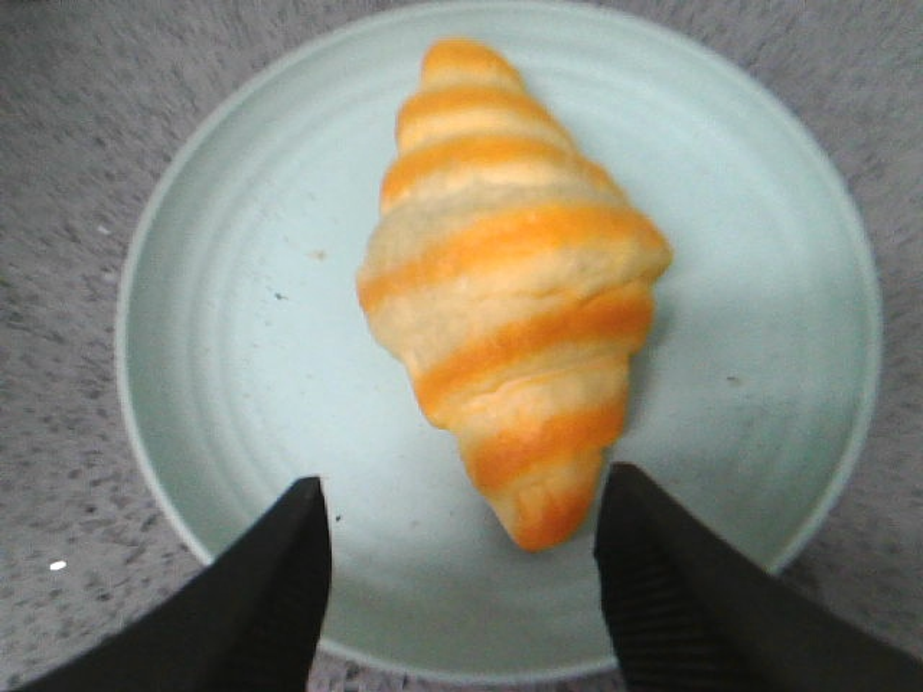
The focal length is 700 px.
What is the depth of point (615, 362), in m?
0.178
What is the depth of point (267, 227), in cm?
23.2
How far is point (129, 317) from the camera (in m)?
0.198
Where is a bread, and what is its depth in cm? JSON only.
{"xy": [511, 267], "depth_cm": 17.1}
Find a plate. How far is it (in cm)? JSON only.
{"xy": [257, 382], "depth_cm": 21.0}
